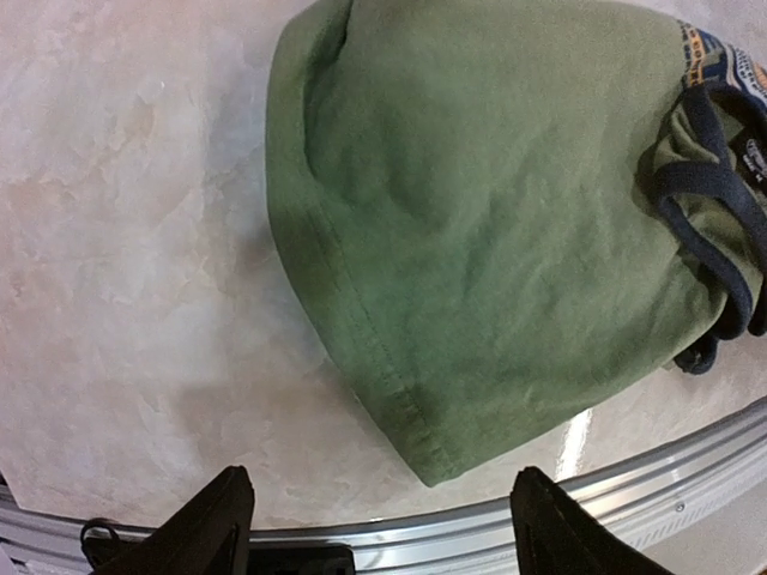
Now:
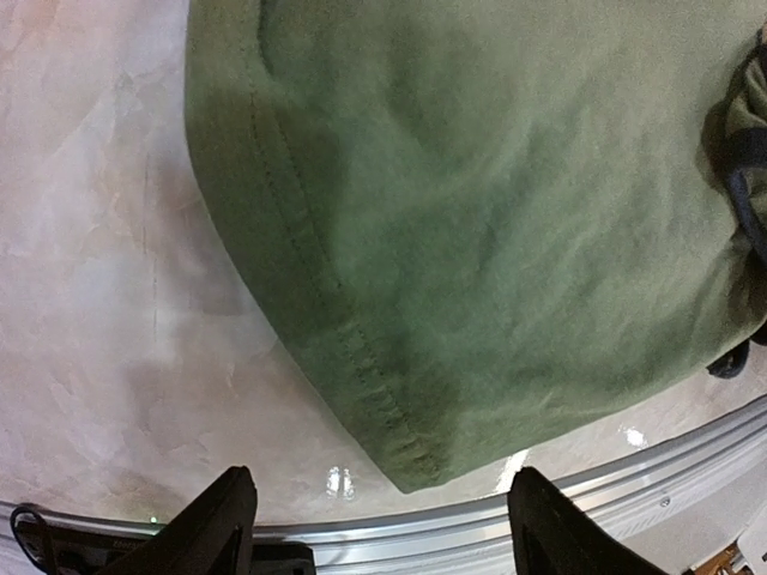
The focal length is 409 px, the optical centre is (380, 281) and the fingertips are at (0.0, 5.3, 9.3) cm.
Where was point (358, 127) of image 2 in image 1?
[371, 208]
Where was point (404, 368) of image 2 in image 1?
[416, 372]
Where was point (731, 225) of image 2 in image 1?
[674, 243]
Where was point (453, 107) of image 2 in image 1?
[430, 190]
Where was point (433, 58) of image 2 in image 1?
[413, 161]
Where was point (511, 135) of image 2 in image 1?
[475, 203]
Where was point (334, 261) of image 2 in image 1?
[362, 296]
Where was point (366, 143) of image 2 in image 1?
[377, 218]
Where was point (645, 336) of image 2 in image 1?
[608, 339]
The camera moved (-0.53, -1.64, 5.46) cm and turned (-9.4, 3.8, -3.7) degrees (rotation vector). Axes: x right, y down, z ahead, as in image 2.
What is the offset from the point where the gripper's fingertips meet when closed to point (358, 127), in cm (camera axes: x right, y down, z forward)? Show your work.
Match in image 1: (371, 208)
Lens distortion: small
Without the rotation = (371, 208) rotated by (9.4, -3.8, 3.7) degrees = (350, 134)
Shift in x = 350 - 358 = -8 px, too small to triangulate
Depth by eye ≈ 9.8 cm
Right of the camera ≈ -0.5 cm
Down from the camera ≈ -3.9 cm
From the fingertips = (right, down, depth) - fingertips = (-0.5, -3.9, 9.8) - (0.0, 5.3, 9.3) = (-0.5, -9.2, 0.5) cm
Would closing now pinch that exact spot? no
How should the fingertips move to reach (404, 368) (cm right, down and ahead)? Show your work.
Match in image 1: (416, 372)
Lens distortion: small
Without the rotation = (416, 372) rotated by (9.4, -3.8, 3.7) degrees = (385, 305)
Shift in y = 305 - 368 = -63 px
Pixels from centre = 305 - 281 = 24 px
Depth = (focal length · move down - pixels from centre · move ahead) / shift = (409 · (-1.64) - 24 · 5.46) / (-63) = (-670.76 - 131.04) / (-63) = -801.8 / (-63) = 12.7 cm
Right of the camera = (x - centre x) · depth / focal length = (404 - 380) · 12.7 / 409 = 0.7 cm
Down from the camera = (y - centre y) · depth / focal length = (368 - 281) · 12.7 / 409 = 2.7 cm
From the fingertips = (right, down, depth) - fingertips = (0.7, 2.7, 12.7) - (0.0, 5.3, 9.3) = (0.7, -2.6, 3.4) cm
Would closing now pinch that exact spot? no
